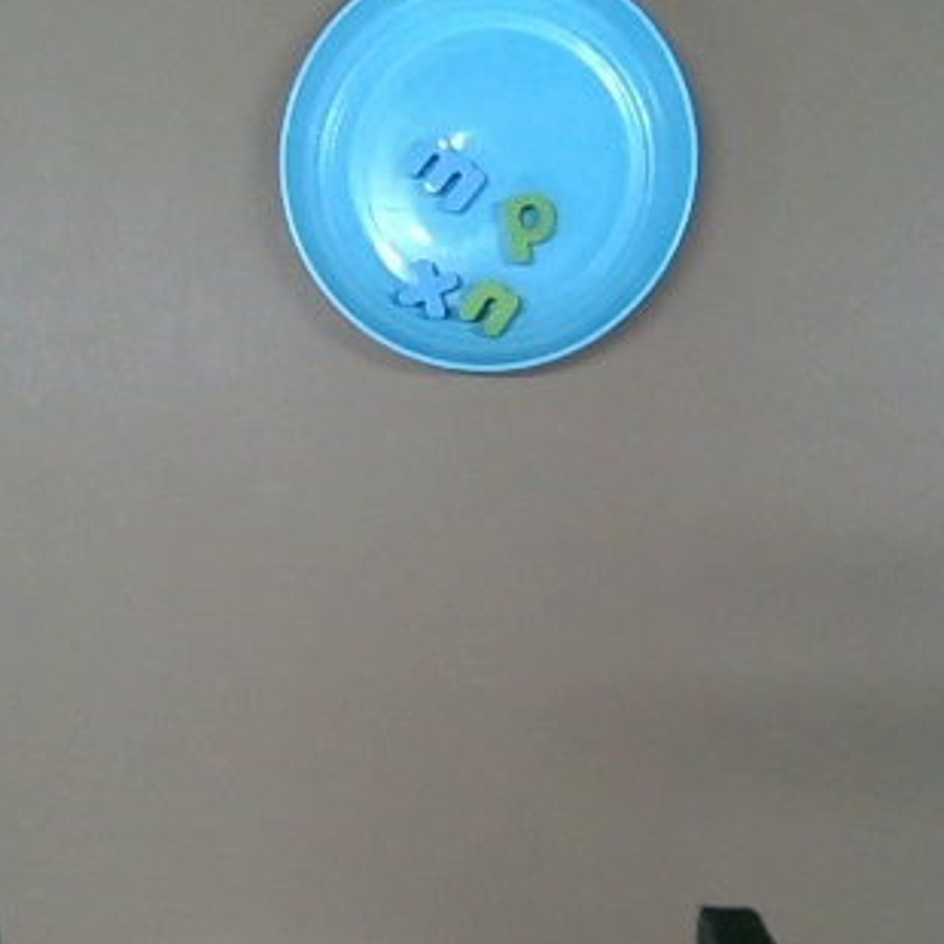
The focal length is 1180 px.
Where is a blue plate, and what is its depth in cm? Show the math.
Location: (488, 126)
Endpoints: (281, 158), (695, 158)
Span in the image = 695 − 281 = 414 px
Real span ≈ 19.8 cm
Depth = focal length × real span / span in the image = 1180 × 19.8 / 414 = 56.4 cm
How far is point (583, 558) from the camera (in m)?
0.60
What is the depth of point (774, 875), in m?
0.61
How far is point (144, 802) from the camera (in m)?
0.62
